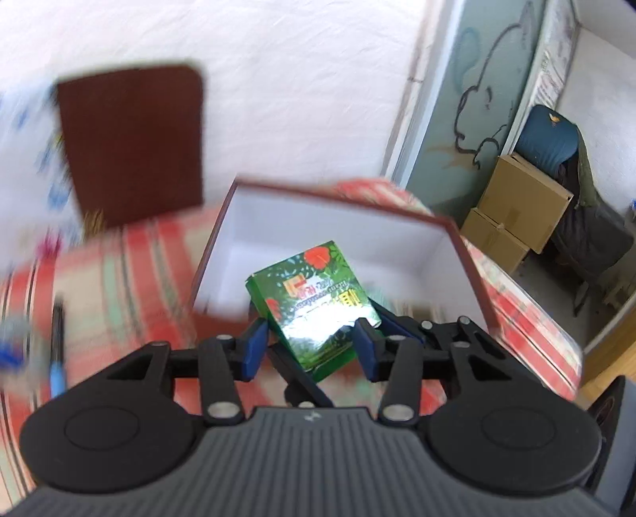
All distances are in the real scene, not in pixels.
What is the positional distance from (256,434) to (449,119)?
0.901 meters

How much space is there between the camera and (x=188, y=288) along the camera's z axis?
31.9 centimetres

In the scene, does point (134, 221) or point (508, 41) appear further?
point (508, 41)

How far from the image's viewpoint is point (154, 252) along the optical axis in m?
0.343

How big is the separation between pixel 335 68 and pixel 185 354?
0.523 meters

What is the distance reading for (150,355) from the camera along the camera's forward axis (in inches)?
3.23

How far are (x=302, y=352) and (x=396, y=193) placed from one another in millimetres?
526

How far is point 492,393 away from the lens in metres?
0.061

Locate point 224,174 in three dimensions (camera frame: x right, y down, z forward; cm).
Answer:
(-14.0, -13.4, 46.0)

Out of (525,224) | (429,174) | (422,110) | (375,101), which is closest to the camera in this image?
(375,101)

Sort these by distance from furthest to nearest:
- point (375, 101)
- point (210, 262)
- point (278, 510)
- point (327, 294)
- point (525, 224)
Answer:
point (525, 224) → point (375, 101) → point (210, 262) → point (327, 294) → point (278, 510)

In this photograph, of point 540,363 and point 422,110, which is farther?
point 422,110

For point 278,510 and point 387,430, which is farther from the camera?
point 387,430

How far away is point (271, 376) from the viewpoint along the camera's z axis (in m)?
0.266

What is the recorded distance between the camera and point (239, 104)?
1.308 ft

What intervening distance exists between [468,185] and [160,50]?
1.223 meters

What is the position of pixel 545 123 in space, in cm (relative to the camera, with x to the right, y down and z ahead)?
(111.3, -62.5, 96.5)

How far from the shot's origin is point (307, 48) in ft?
1.298

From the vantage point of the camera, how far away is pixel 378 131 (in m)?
0.622

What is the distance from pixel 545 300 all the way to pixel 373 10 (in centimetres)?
163.6

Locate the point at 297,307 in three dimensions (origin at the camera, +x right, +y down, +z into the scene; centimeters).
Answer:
(-0.6, 2.7, 15.5)

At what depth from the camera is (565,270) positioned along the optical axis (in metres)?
1.533

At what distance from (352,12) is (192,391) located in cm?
59.6
